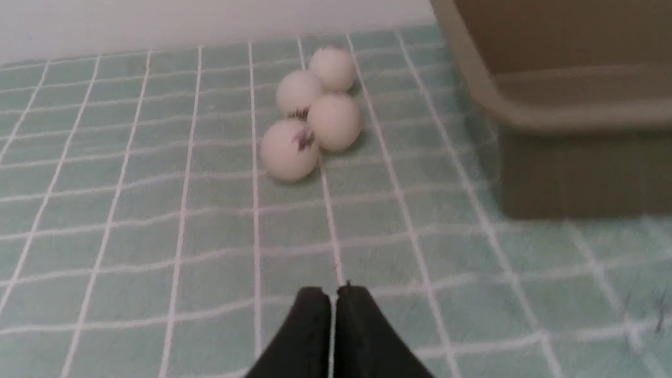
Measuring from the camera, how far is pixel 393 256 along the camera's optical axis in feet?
1.131

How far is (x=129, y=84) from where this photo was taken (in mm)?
497

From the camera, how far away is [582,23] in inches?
18.80

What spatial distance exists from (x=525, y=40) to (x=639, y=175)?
0.632ft

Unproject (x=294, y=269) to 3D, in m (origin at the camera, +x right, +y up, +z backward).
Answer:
(-0.024, -0.047, -0.333)

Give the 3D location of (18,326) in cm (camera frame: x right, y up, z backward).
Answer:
(-16.4, -7.1, -29.3)

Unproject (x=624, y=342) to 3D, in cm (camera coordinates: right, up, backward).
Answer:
(15.1, -8.1, -30.7)

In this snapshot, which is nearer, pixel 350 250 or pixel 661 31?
pixel 350 250

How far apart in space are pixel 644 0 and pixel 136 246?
0.434 m

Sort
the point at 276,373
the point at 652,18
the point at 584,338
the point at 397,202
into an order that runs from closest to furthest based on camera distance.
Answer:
the point at 276,373, the point at 584,338, the point at 397,202, the point at 652,18

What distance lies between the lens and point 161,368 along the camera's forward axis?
10.97 inches

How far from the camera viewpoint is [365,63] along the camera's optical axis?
0.538m

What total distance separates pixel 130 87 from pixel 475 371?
14.51 inches

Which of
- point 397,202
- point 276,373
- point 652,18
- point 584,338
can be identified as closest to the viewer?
point 276,373

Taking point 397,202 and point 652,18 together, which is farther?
point 652,18

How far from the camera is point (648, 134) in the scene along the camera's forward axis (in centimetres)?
30.2

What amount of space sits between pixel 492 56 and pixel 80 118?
1.119 ft

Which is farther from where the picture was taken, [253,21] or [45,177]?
[253,21]

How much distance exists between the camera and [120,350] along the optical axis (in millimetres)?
285

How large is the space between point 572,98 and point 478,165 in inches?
4.85

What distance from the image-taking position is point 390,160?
16.62 inches

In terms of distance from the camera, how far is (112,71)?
516 millimetres

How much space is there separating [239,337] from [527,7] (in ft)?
1.137
